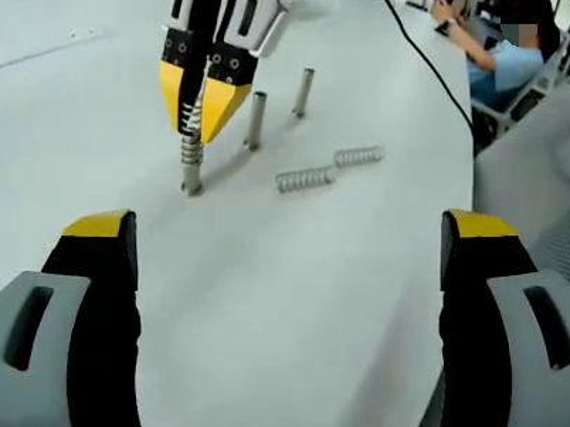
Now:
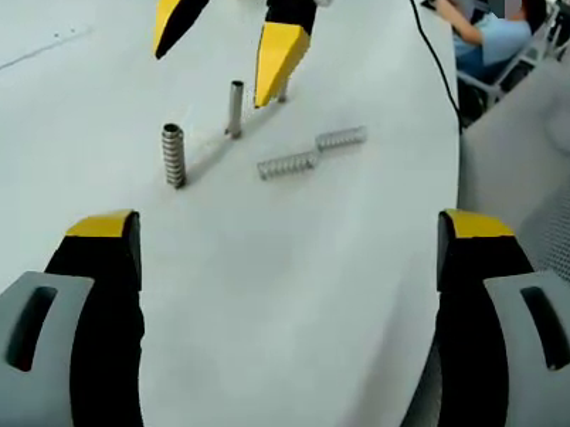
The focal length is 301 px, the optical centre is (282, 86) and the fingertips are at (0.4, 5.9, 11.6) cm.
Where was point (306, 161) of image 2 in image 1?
[324, 176]
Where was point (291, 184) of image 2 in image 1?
[308, 197]
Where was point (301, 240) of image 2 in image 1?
[316, 253]
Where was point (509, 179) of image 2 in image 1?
[521, 200]
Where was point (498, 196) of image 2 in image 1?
[509, 216]
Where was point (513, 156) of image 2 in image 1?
[526, 178]
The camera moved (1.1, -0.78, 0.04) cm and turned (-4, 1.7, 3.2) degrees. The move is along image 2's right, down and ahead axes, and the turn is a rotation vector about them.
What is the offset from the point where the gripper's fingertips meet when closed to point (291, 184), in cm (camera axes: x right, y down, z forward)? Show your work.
Same point in image 1: (308, 197)
Lens distortion: too large to triangulate
Depth by eye ≈ 24.7 cm
Right of the camera ≈ 0.8 cm
Down from the camera ≈ 8.3 cm
From the fingertips = (right, down, depth) − fingertips = (0.8, 8.3, 24.7) − (0.4, 5.9, 11.6) = (0.4, 2.4, 13.1) cm
Is that point where the fingertips would close? no
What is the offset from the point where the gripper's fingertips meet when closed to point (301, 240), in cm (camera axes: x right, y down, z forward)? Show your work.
Same point in image 1: (316, 253)
Lens distortion: too large to triangulate
Depth by eye ≈ 20.0 cm
Right of the camera ≈ 1.4 cm
Down from the camera ≈ 11.3 cm
From the fingertips = (right, down, depth) − fingertips = (1.4, 11.3, 20.0) − (0.4, 5.9, 11.6) = (1.0, 5.4, 8.4) cm
Is that point where the fingertips would close? no
